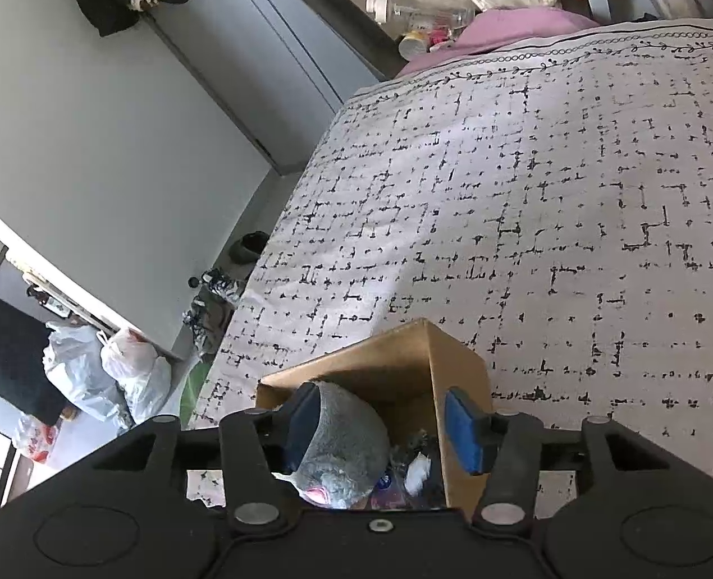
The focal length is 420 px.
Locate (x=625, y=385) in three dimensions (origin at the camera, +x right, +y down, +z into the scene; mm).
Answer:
(174, 63, 228)

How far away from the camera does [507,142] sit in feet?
1.422

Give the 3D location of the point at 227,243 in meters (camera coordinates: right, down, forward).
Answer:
(-0.489, -0.173, 1.538)

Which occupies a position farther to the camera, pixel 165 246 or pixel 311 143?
pixel 311 143

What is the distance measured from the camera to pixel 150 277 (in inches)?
50.82

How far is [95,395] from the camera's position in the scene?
1.258 meters

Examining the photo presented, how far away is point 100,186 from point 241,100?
0.640 meters

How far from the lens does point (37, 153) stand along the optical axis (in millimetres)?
940

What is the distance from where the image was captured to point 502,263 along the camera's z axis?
34.3 centimetres

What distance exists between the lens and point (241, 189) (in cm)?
160.7

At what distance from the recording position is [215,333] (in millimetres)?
1276

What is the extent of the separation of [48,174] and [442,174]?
3.847 ft

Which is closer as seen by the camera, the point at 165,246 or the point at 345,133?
the point at 345,133

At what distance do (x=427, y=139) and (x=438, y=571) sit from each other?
20.82 inches

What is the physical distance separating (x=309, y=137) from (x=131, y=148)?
0.669m

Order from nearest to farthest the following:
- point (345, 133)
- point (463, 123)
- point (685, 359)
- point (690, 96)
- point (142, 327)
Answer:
1. point (685, 359)
2. point (690, 96)
3. point (463, 123)
4. point (345, 133)
5. point (142, 327)

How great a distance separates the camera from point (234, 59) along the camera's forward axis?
4.269 ft

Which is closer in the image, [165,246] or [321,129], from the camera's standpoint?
[165,246]

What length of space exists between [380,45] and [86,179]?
970 mm

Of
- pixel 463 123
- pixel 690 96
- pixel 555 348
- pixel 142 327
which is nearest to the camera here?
pixel 555 348

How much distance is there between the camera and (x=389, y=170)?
52.3 cm

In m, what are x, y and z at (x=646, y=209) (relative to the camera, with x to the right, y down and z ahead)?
(0.236, -0.067, 0.280)

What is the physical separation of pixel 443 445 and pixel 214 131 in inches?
62.53
